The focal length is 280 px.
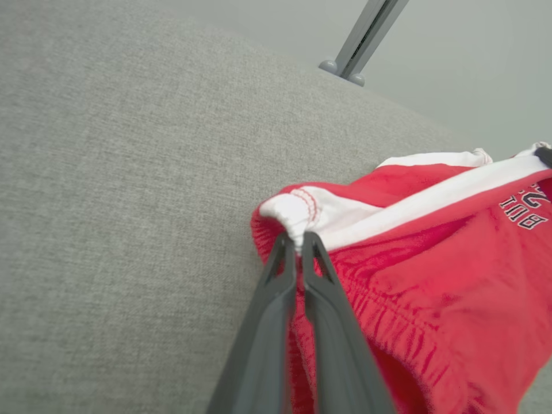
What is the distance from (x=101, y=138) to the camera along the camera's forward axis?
14.9cm

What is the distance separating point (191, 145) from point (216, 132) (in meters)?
0.021

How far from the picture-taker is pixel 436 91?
2.146ft

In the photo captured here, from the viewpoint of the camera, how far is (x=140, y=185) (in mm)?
142

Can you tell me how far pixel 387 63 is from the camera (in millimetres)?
616

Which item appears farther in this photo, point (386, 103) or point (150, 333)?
point (386, 103)

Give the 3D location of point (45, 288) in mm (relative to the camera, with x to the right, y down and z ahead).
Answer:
(-83, 29, 106)

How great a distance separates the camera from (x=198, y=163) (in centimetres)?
16.2

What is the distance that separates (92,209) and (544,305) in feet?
0.922

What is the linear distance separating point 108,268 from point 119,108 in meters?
0.094

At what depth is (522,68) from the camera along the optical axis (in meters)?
0.586

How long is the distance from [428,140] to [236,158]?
230 millimetres

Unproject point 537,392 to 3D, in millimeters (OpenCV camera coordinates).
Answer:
(171, 122, 155)

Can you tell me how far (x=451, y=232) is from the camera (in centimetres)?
17.9

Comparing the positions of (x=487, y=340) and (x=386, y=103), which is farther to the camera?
(x=386, y=103)

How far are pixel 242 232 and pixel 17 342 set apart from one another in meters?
0.091

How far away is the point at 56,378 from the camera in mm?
93

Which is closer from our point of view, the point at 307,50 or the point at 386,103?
the point at 386,103

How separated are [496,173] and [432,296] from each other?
14.1 cm

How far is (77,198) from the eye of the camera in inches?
5.04

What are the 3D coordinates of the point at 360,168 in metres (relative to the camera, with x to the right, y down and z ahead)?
(0.065, -0.029, 0.213)

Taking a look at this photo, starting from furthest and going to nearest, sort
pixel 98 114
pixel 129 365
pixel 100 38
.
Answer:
pixel 100 38
pixel 98 114
pixel 129 365

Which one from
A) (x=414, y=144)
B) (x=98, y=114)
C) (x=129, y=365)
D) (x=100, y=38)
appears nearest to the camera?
(x=129, y=365)
